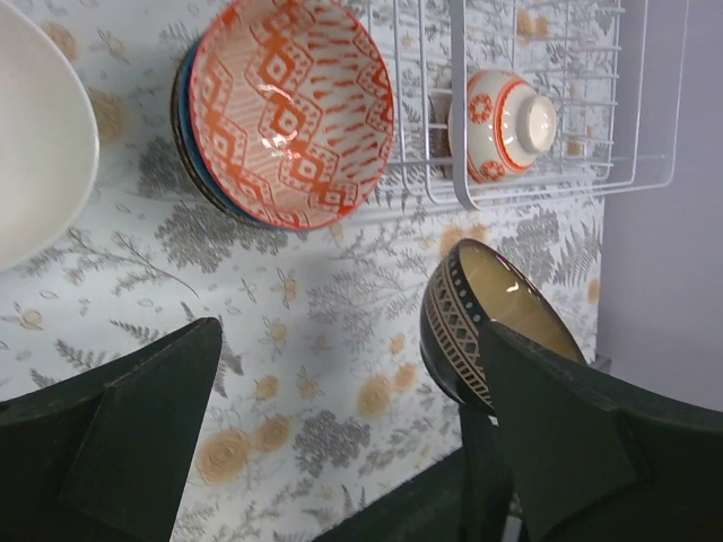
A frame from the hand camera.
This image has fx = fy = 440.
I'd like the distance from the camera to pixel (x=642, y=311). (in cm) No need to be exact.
69 centimetres
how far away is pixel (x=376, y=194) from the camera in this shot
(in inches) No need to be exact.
15 inches
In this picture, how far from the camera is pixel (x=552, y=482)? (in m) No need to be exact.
0.09 metres
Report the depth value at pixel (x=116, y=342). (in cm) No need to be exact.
27 centimetres
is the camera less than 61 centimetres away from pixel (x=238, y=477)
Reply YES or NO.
YES
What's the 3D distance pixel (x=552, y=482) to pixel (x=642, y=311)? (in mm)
730 millimetres
